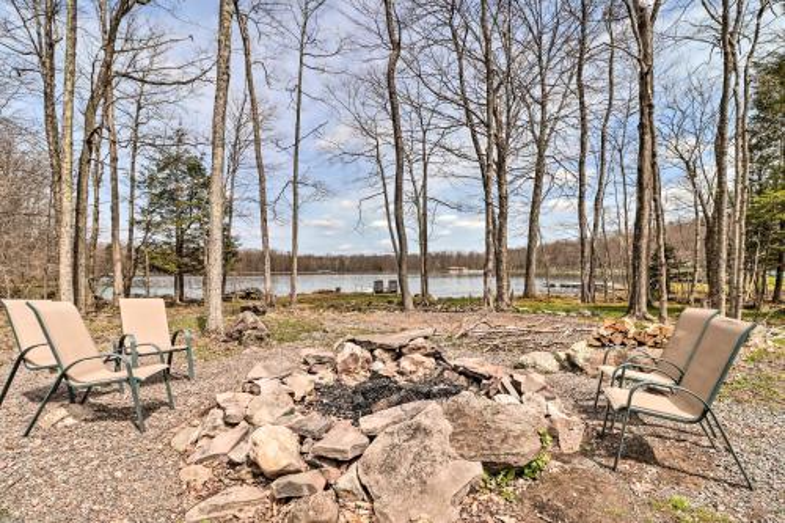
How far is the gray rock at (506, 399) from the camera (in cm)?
392.3
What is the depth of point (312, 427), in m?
3.340
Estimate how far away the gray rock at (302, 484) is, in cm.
277.9
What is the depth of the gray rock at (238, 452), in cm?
317.8
